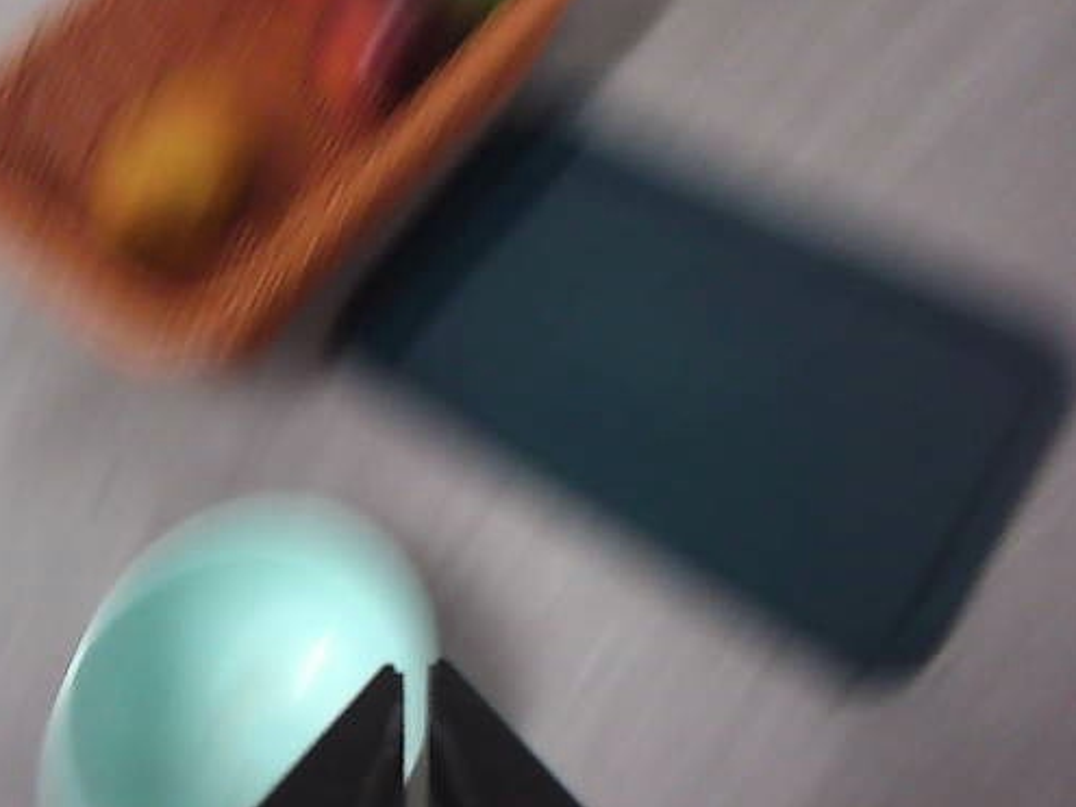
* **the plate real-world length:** 27.1 cm
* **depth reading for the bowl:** 36.6 cm
